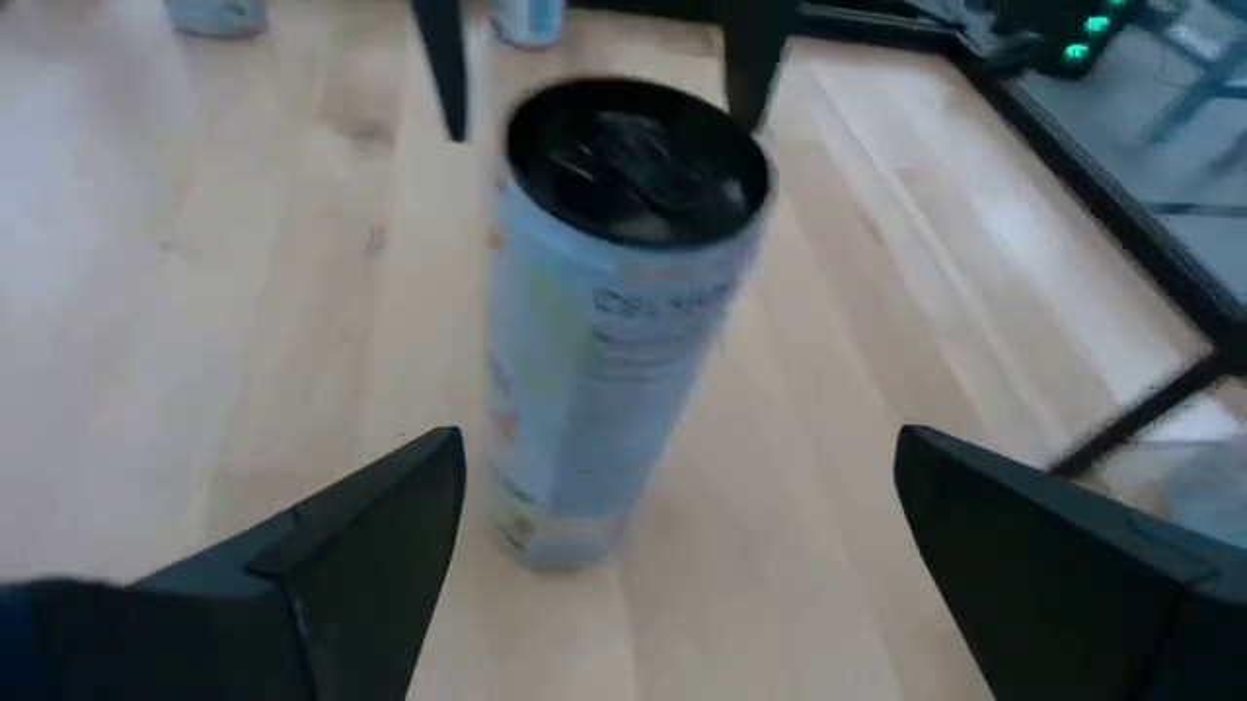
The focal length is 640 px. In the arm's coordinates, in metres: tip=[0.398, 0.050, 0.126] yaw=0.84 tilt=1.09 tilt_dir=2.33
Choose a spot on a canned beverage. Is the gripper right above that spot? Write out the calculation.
Canned beverage: at (634, 187)
Spot straight below the gripper: (593, 667)
Gap right in the picture ≈ -0.011 m (measured in the arm's xy plane; from this camera angle, the point appears right of the landing spot)
Gap up in the picture ≈ 0.049 m
Picture right, in the arm's axes = (cos(yaw), sin(yaw)) = (cos(0.84), sin(0.84)) = (0.667, 0.745)
Picture up, in the arm's axes = (-sin(yaw), cos(yaw)) = (-0.745, 0.667)
Move = gap right · picture right + gap up · picture up = -0.011 · (0.667, 0.745) + 0.049 · (-0.745, 0.667) = (-0.044, 0.024) m
Target = tip + move = (0.398, 0.050) + (-0.044, 0.024) = (0.354, 0.074) m
Distance to move = √((-0.044)² + 0.024²) = 0.050 m
Lined up (within 0.02 m)? 0.050 ≥ 0.02, so no
